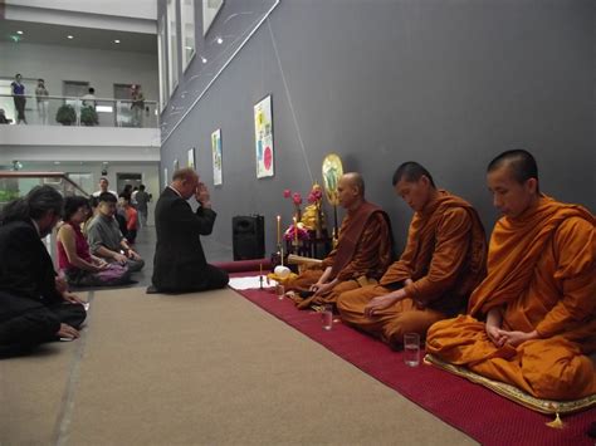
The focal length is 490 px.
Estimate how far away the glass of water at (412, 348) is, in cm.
256.2
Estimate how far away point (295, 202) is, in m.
5.57
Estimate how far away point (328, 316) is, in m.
3.36
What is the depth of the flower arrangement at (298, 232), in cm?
519.1
